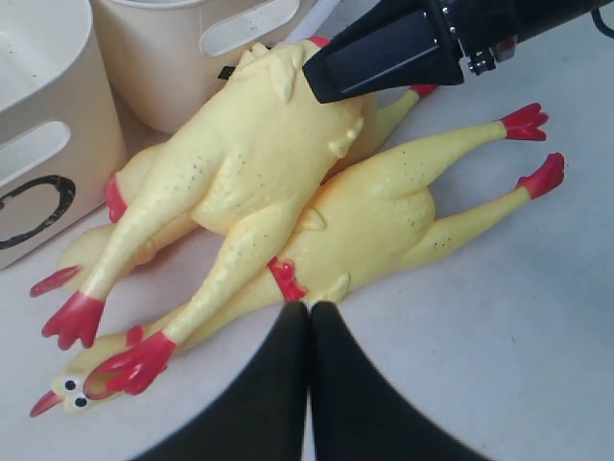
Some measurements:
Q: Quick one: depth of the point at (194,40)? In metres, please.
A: Approx. 0.291 metres.
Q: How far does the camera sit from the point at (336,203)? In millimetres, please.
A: Approx. 301 millimetres.
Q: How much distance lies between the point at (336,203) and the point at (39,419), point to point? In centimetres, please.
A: Approx. 22.5 centimetres.
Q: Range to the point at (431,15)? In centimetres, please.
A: Approx. 19.8 centimetres.
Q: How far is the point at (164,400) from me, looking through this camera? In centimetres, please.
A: Approx. 30.4 centimetres.
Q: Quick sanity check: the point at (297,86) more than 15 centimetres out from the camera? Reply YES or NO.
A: YES.
